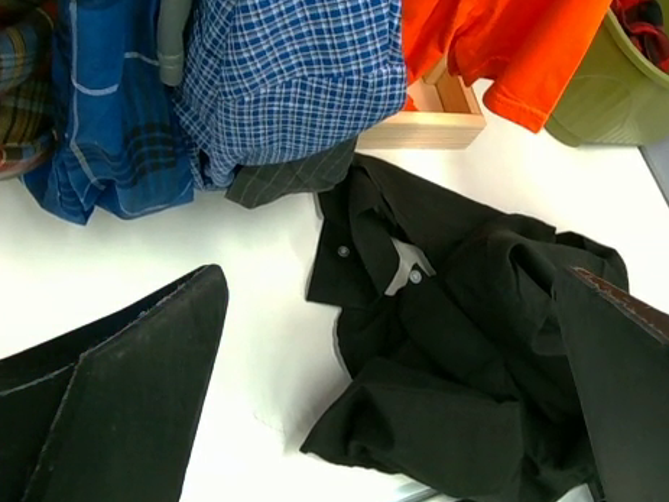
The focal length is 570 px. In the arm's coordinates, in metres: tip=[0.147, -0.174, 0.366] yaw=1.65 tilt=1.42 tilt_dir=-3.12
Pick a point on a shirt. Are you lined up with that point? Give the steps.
Shirt: pixel (294, 57)
Spot straight below the gripper: (213, 457)
Error right in the picture ≈ -0.025 m (measured parallel to the ground, though from here the point appears right of the landing spot)
Error up in the picture ≈ 0.134 m
Picture right, in the arm's axes = (cos(yaw), sin(yaw)) = (cos(1.65), sin(1.65)) = (-0.079, 0.997)
Picture up, in the arm's axes = (-sin(yaw), cos(yaw)) = (-0.997, -0.079)
Move = error right × picture right + error up × picture up = -0.025 × (-0.079, 0.997) + 0.134 × (-0.997, -0.079) = (-0.132, -0.036) m
Goal = tip + move = (0.147, -0.174) + (-0.132, -0.036) = (0.015, -0.210) m
Length of the move = √((-0.132)² + (-0.036)²) = 0.137 m
Lined up (within 0.02 m)? 0.137 ≥ 0.02, so no
